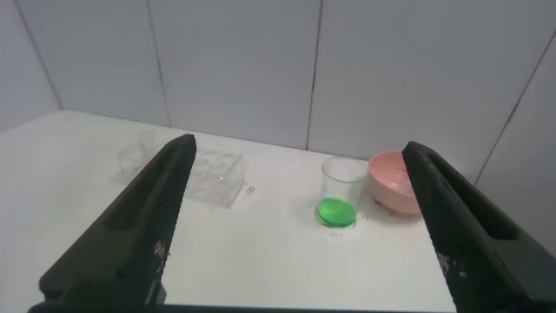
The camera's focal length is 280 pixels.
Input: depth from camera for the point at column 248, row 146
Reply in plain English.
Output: Along the camera's viewing axis, the point at column 248, row 146 is 73.6 cm out.
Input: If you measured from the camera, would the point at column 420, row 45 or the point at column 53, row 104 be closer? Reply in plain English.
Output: Between the point at column 420, row 45 and the point at column 53, row 104, the one closer to the camera is the point at column 420, row 45.
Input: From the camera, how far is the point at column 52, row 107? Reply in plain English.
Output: In camera coordinates, the point at column 52, row 107 has a depth of 86.0 cm.
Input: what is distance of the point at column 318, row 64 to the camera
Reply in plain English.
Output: Judging by eye, the point at column 318, row 64 is 60.7 cm from the camera.
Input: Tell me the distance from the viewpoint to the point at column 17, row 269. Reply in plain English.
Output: From the lens, the point at column 17, row 269 is about 41.6 cm away.
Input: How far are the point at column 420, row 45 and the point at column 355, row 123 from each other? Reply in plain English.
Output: Measured in 3D, the distance from the point at column 420, row 45 to the point at column 355, row 123 is 20.3 cm.
